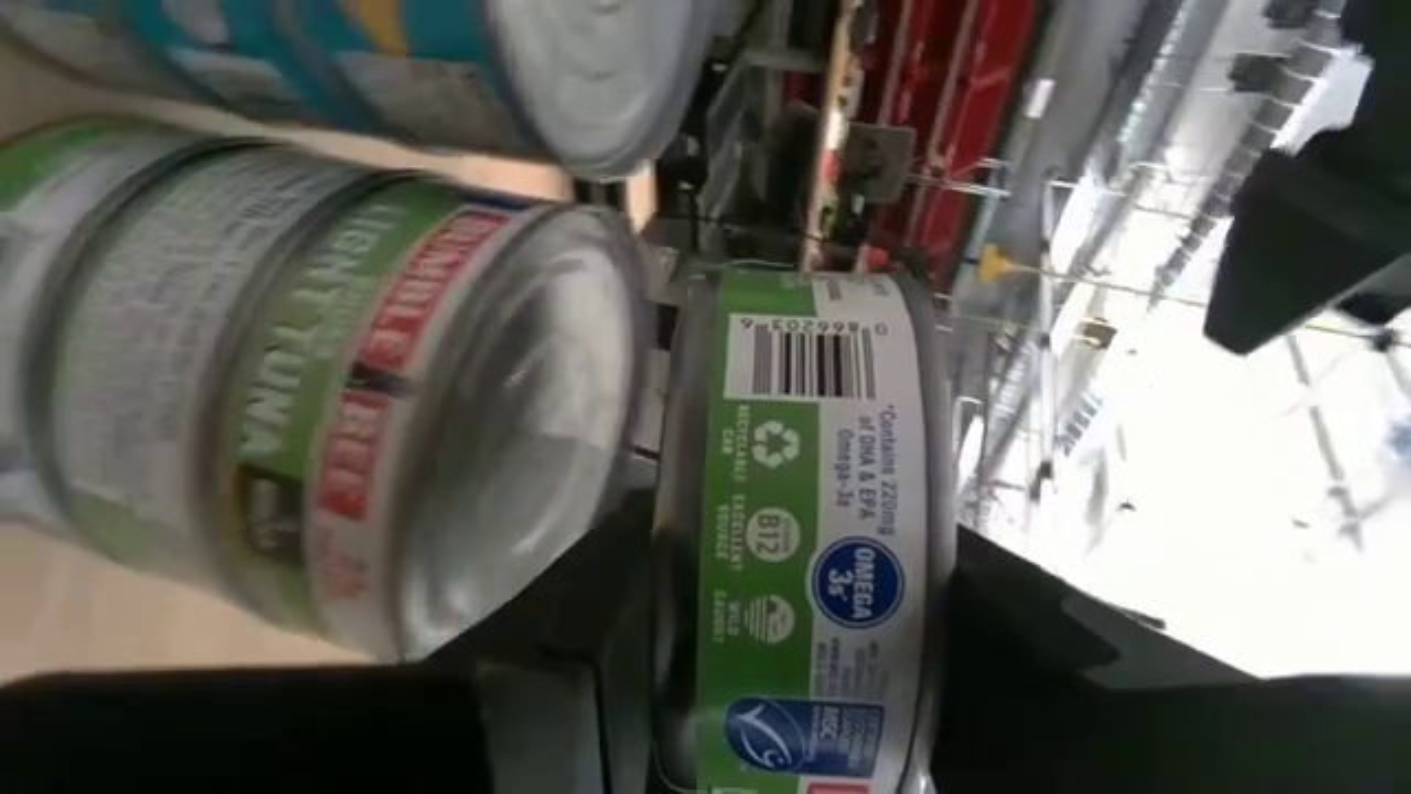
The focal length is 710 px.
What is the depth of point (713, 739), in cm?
8.0
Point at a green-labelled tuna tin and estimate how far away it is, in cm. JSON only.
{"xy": [805, 528], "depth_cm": 7.8}
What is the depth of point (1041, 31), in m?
3.446
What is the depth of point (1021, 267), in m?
4.077
